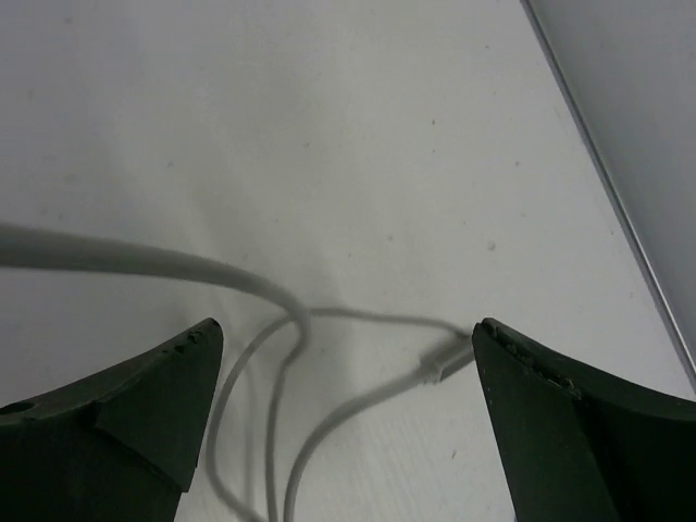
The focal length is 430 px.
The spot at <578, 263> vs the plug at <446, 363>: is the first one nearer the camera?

No.

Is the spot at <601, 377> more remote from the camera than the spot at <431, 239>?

No.

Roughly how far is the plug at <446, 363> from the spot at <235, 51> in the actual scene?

224 mm.

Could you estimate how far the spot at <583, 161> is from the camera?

374 mm.

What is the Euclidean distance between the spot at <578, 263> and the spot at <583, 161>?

102 mm.

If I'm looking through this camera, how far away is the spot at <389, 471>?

228 mm.

